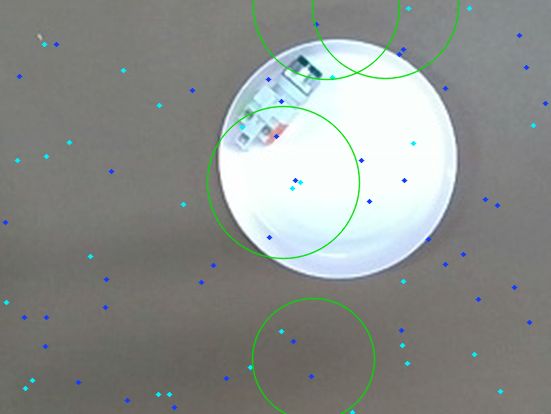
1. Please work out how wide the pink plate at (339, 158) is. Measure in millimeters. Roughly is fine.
185 millimetres
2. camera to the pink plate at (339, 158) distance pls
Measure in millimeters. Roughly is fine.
638 millimetres
